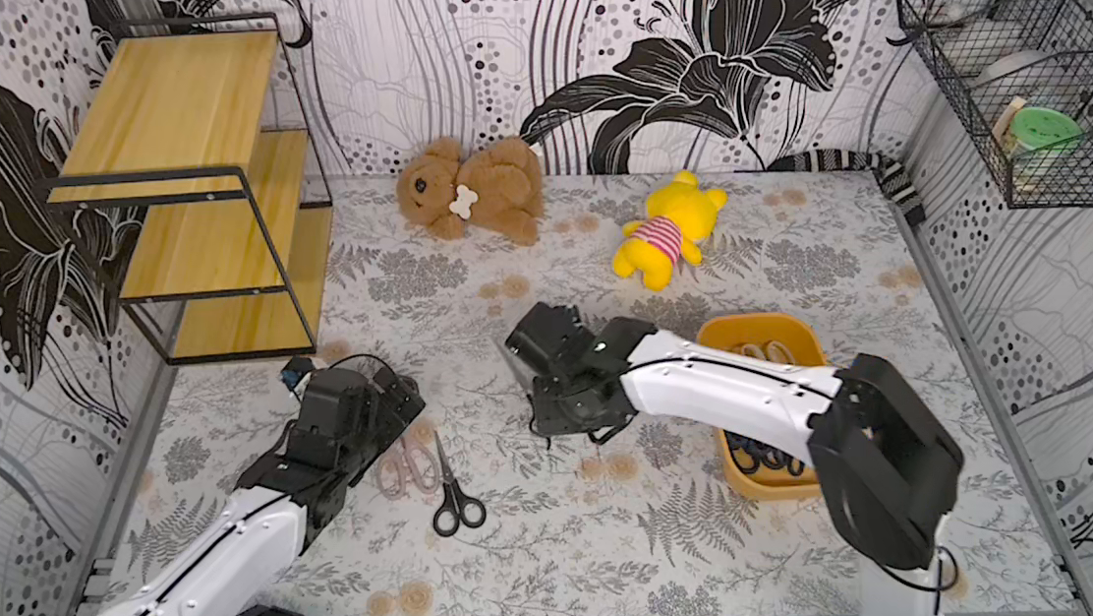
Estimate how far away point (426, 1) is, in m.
1.021
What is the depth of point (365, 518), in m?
0.877
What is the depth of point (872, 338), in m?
1.025
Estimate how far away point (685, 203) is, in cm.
110.4
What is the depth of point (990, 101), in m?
0.829
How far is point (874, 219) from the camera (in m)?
1.178
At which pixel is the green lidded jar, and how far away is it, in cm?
(1036, 127), 81.2 cm
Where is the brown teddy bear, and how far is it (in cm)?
(497, 193), 108.0 cm
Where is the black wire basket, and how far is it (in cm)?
(1069, 100), 82.8 cm
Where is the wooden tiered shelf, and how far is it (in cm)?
(205, 130), 80.8 cm
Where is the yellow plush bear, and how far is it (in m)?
(681, 216), 1.093 m
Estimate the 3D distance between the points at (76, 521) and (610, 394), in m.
0.724
